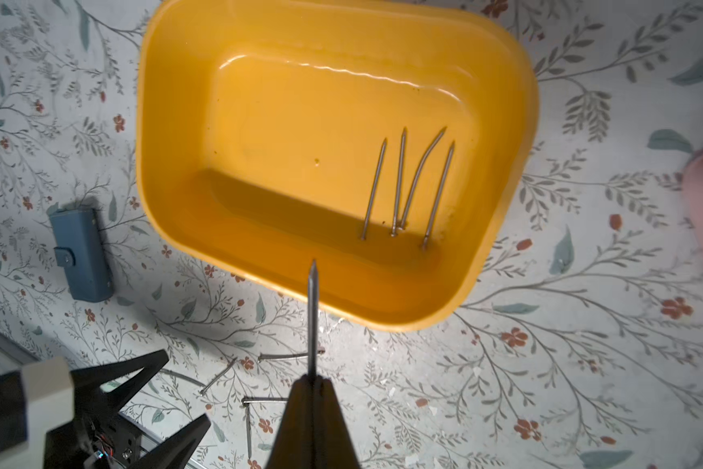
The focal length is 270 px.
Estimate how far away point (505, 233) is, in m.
0.196
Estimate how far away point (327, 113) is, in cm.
21.5
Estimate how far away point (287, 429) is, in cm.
7.0
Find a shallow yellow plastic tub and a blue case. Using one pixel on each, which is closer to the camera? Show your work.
Shallow yellow plastic tub: pixel (277, 86), depth ≈ 22.3 cm
Blue case: pixel (75, 228), depth ≈ 31.7 cm
Compare the depths: 22.3 < 31.7
Closer: shallow yellow plastic tub
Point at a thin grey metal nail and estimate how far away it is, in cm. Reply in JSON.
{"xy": [385, 139], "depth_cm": 20.5}
